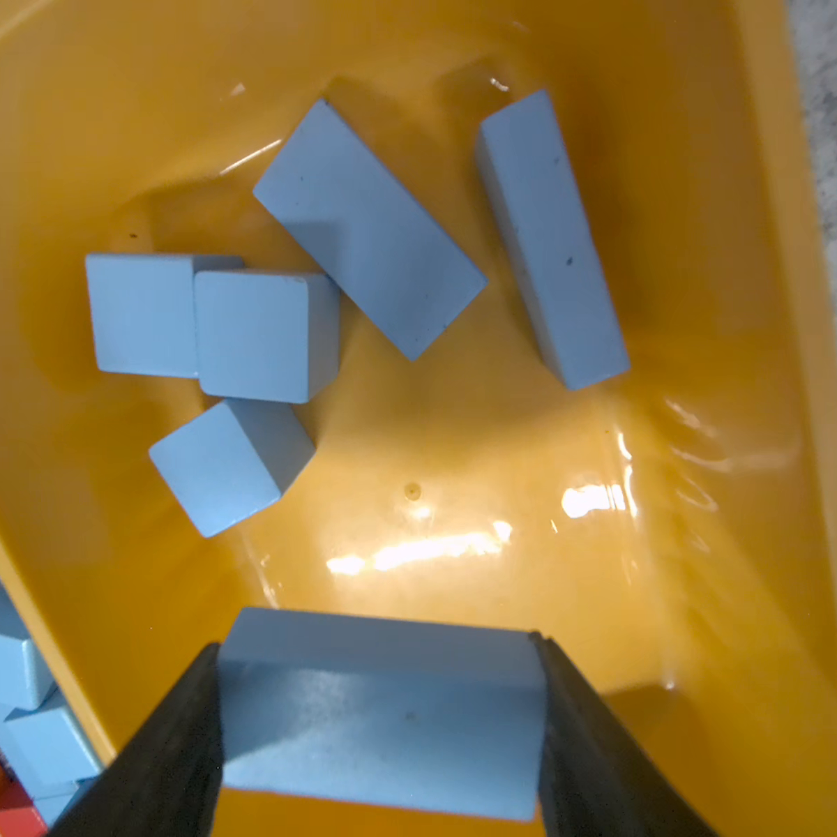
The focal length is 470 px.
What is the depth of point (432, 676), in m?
0.078
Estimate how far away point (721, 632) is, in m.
0.128
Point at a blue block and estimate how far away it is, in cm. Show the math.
Location: (330, 193)
Edges: (285, 144), (451, 322)
Apparent size = sqrt((451 - 285)**2 + (322 - 144)**2) = 243 px
Actual size ~ 6.0 cm
Distance from the camera = focal length * actual size / apparent size = 470 * 6.0 / 243 = 11.6 cm
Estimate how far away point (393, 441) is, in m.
0.149
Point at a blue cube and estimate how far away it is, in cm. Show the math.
Location: (233, 460)
Edges: (206, 411), (267, 506)
Apparent size = sqrt((267 - 206)**2 + (506 - 411)**2) = 113 px
Actual size ~ 2.9 cm
Distance from the camera = focal length * actual size / apparent size = 470 * 2.9 / 113 = 12.1 cm
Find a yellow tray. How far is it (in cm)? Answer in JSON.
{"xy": [637, 515], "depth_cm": 14.4}
